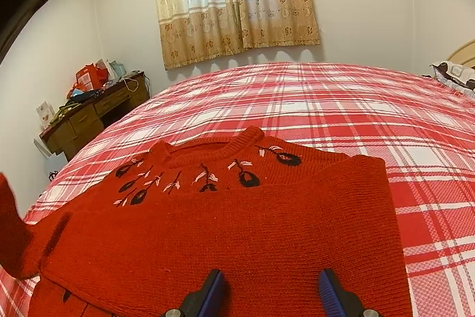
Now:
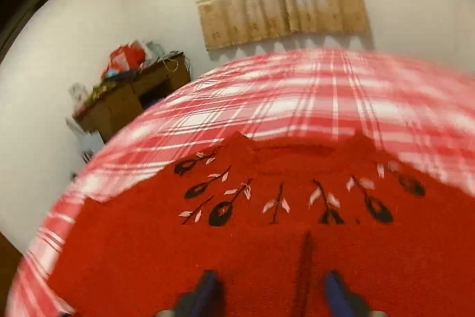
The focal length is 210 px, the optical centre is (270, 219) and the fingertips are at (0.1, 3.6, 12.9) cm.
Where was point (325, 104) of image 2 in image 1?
[240, 110]
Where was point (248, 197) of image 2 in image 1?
[157, 184]
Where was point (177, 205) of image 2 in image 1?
[113, 197]
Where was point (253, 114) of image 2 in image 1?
[181, 126]
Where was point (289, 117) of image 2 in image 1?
[205, 124]
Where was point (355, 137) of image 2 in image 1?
[247, 131]
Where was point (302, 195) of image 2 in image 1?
[191, 177]
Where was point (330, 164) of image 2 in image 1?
[220, 153]
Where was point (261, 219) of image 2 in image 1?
[161, 195]
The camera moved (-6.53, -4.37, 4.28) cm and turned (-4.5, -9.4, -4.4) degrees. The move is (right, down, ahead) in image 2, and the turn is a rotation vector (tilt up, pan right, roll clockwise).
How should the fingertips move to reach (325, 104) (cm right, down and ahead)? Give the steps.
In image 1: (240, 110)
Lens distortion: too large to triangulate
Depth ≈ 26.9 cm
Right of the camera ≈ 8.2 cm
Down from the camera ≈ -17.0 cm
Offset = (right, down, depth) − fingertips = (8.2, -17.0, 26.9) − (0.1, 3.6, 12.9) = (8.1, -20.6, 14.0) cm
Between the fingers? no
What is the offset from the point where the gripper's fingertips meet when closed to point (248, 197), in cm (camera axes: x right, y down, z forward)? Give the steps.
In image 1: (157, 184)
Lens distortion: too large to triangulate
Depth ≈ 17.0 cm
Right of the camera = (x − centre x) × depth / focal length = (248 − 270) × 17.0 / 210 = -1.8 cm
Down from the camera = (y − centre y) × depth / focal length = (197 − 219) × 17.0 / 210 = -1.8 cm
Offset = (right, down, depth) − fingertips = (-1.8, -1.8, 17.0) − (0.1, 3.6, 12.9) = (-1.9, -5.4, 4.1) cm
Between the fingers? no
